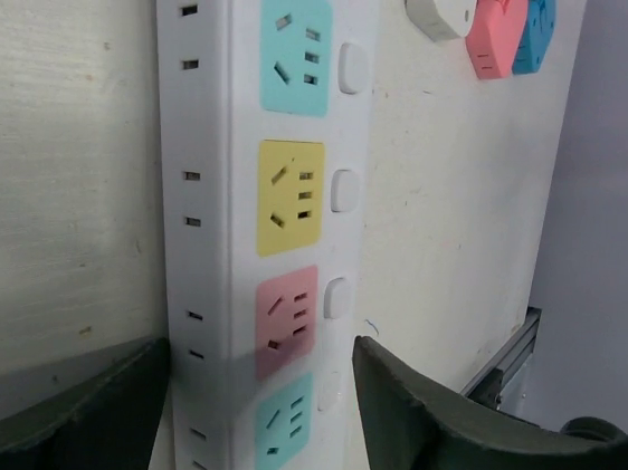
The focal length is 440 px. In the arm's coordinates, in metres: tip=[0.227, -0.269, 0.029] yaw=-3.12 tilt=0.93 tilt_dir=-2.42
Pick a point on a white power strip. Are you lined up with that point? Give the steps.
White power strip: pixel (266, 78)
Going straight down, the gripper lands at: (260, 343)
Error right in the image ≈ -0.003 m
Error up in the image ≈ 0.082 m
Image right, in the arm's axes = (cos(yaw), sin(yaw)) = (cos(-3.12), sin(-3.12)) = (-1.000, -0.022)
Image up, in the arm's axes = (-sin(yaw), cos(yaw)) = (0.022, -1.000)
Move = error right × image right + error up × image up = -0.003 × (-1.000, -0.022) + 0.082 × (0.022, -1.000) = (0.005, -0.082) m
Target = tip + move = (0.227, -0.269) + (0.005, -0.082) = (0.232, -0.351) m
Length of the move = √(0.005² + (-0.082)²) = 0.082 m
Lined up (within 0.02 m)? 0.082 ≥ 0.02, so no
